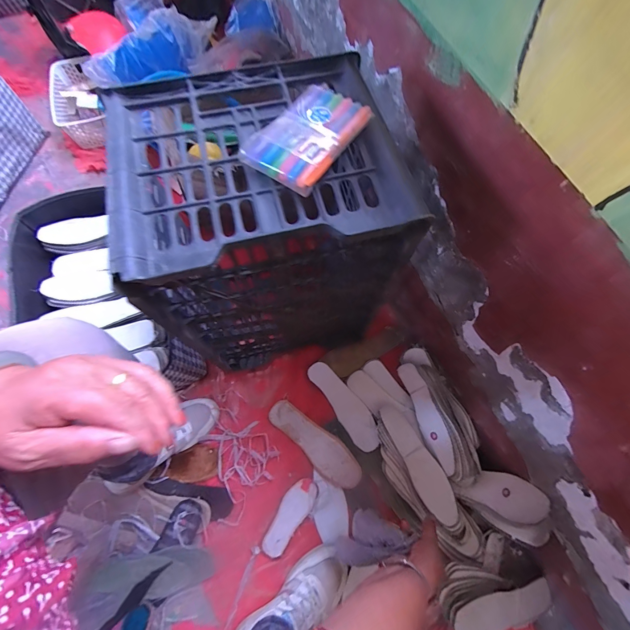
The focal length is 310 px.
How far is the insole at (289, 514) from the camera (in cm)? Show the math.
Edges: (312, 481), (264, 553)
Real size ≈ 17.3 cm
Size in pixels = √((312 − 264)² + (553 − 481)²) = 87 px
Depth = focal length × real size / size in pixels = 310 × 17.3 / 87 = 61.6 cm
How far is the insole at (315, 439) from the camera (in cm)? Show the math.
Edges: (276, 403), (357, 485)
Real size ≈ 24.4 cm
Size in pixels = √((357 − 276)² + (485 − 403)²) = 115 px
Depth = focal length × real size / size in pixels = 310 × 24.4 / 115 = 65.8 cm
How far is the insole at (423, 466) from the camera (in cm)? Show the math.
Edges: (393, 406), (452, 526)
Real size ≈ 26.2 cm
Size in pixels = √((452 − 393)² + (526 − 406)²) = 134 px
Depth = focal length × real size / size in pixels = 310 × 26.2 / 134 = 60.6 cm
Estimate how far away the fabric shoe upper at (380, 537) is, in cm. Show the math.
Edges: (352, 516), (409, 550)
Real size ≈ 10.6 cm
Size in pixels = √((409 − 352)² + (550 − 516)²) = 66 px
Depth = focal length × real size / size in pixels = 310 × 10.6 / 66 = 49.8 cm
